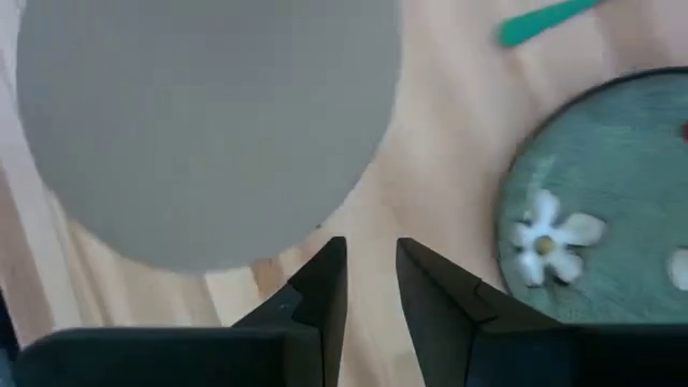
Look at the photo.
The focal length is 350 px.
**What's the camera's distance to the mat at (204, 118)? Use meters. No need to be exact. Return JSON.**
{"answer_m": 0.31}

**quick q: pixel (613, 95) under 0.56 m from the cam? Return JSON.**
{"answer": true}

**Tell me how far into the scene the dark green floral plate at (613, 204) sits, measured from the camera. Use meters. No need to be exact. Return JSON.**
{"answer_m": 0.24}

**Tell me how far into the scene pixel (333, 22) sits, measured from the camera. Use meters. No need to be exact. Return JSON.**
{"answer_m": 0.29}

